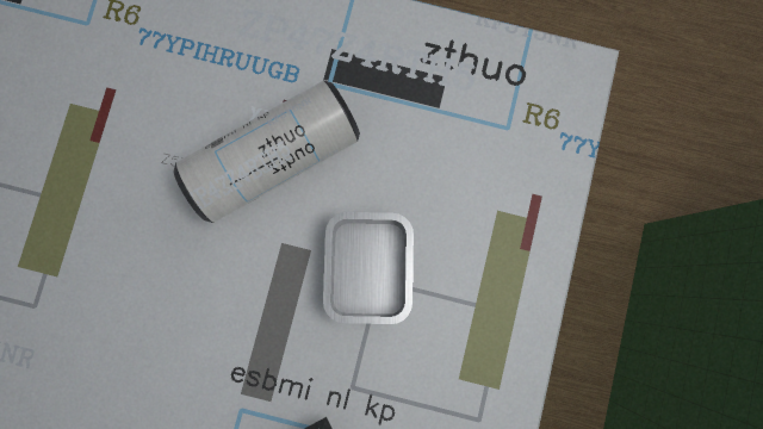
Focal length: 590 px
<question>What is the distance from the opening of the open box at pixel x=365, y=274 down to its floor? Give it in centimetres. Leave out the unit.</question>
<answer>3.3</answer>
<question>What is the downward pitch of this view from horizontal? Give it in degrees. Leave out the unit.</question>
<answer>83</answer>
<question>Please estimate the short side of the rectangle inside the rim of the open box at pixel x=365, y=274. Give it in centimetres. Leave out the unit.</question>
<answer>5.4</answer>
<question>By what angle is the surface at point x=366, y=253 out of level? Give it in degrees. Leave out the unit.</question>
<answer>0</answer>
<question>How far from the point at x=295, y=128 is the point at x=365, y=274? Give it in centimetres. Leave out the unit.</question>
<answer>12.5</answer>
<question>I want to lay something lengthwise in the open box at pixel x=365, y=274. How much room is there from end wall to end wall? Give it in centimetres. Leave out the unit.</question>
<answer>7.0</answer>
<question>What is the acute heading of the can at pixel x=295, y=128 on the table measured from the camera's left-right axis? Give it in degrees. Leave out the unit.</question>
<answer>30</answer>
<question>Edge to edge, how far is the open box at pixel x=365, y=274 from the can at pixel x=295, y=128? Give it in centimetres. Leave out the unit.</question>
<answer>4.3</answer>
